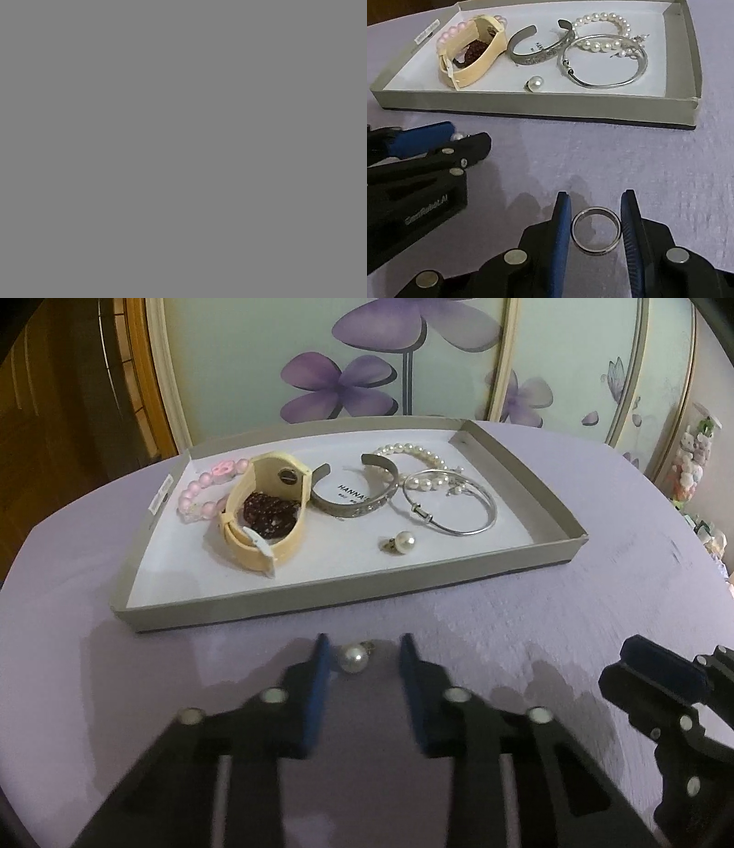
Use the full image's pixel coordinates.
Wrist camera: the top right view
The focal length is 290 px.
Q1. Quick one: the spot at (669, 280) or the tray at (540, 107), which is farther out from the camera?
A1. The tray at (540, 107)

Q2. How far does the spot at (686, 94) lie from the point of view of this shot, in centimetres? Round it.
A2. 19 cm

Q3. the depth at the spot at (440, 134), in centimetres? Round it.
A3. 20 cm

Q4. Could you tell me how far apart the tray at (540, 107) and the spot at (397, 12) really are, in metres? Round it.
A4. 1.76 m

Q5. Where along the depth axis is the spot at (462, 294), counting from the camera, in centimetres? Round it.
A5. 7 cm

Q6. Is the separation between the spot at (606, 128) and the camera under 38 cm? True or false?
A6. True

